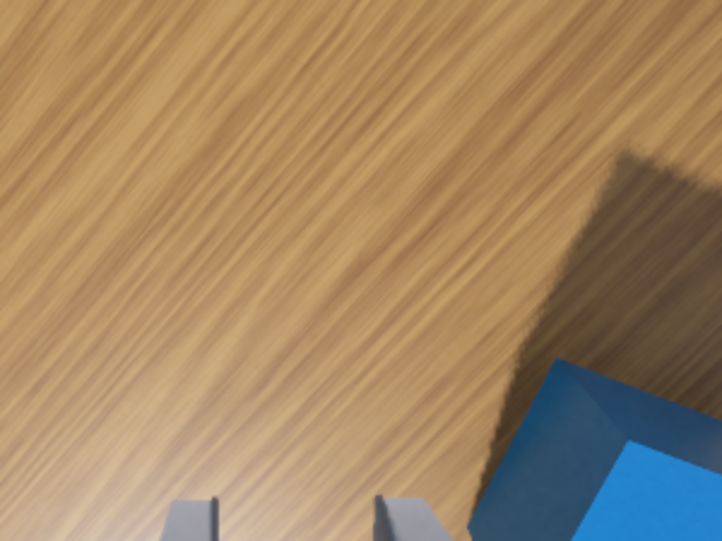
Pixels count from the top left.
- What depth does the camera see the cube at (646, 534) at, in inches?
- Measured from the camera, the cube at (646, 534) is 8.6 inches away.
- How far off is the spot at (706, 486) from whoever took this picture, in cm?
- The depth of the spot at (706, 486) is 21.8 centimetres.
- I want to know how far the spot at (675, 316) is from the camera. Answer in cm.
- The camera is separated from the spot at (675, 316) by 26.2 centimetres.
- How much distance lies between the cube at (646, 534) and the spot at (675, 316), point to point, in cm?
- The vector from the cube at (646, 534) to the spot at (675, 316) has a length of 6.2 centimetres.
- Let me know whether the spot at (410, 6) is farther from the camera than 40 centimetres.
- no
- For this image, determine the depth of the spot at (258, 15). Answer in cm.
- The spot at (258, 15) lies at roughly 23.3 centimetres from the camera.
